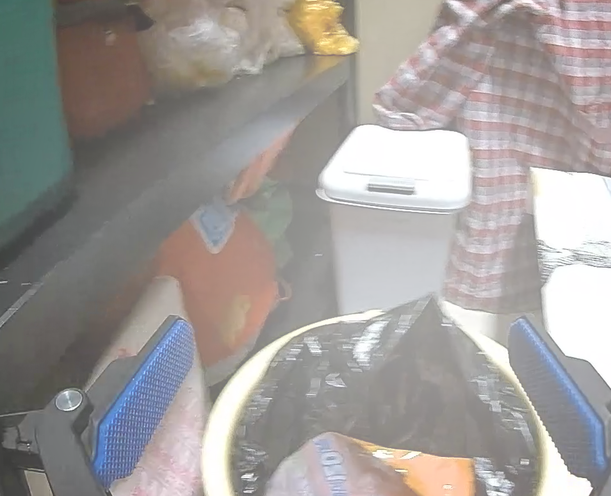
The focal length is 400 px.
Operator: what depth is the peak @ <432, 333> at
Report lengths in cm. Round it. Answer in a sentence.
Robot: Looking through the camera, the peak @ <432, 333> is about 30 centimetres away.
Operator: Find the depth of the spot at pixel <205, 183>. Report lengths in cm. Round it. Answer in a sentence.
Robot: The range from the camera to the spot at pixel <205, 183> is 28 centimetres.
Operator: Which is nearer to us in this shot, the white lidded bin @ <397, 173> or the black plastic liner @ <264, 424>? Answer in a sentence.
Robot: When the white lidded bin @ <397, 173> and the black plastic liner @ <264, 424> are compared by distance to the camera, the closer is the black plastic liner.
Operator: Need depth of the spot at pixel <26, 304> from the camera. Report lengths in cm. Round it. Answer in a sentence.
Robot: Looking through the camera, the spot at pixel <26, 304> is about 15 centimetres away.
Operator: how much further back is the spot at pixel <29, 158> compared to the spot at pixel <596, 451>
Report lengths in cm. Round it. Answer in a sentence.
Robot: The spot at pixel <29, 158> is farther from the camera than the spot at pixel <596, 451> by 13 centimetres.
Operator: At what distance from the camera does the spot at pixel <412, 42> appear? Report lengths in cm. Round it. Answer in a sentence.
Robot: The scene depth at the spot at pixel <412, 42> is 57 centimetres.
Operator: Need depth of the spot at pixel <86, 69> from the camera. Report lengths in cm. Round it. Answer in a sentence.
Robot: Seen from the camera, the spot at pixel <86, 69> lies at a depth of 28 centimetres.
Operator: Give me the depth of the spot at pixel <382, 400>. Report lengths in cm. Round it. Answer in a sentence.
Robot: The spot at pixel <382, 400> sits 31 centimetres from the camera.
